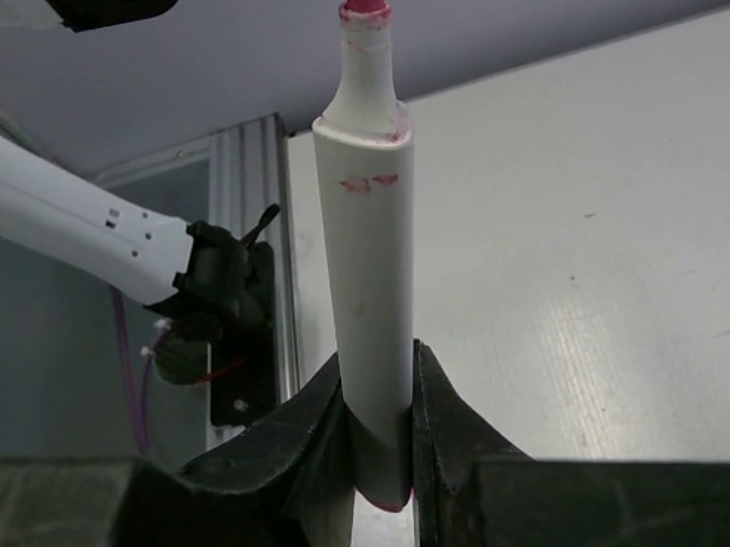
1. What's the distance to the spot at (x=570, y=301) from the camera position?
About 53.3 cm.
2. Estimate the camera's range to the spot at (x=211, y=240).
Roughly 50.4 cm.
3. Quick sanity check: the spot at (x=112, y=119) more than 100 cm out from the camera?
no
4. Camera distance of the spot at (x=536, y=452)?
47.9 cm, roughly.
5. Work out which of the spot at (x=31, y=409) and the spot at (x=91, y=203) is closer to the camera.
That's the spot at (x=91, y=203).
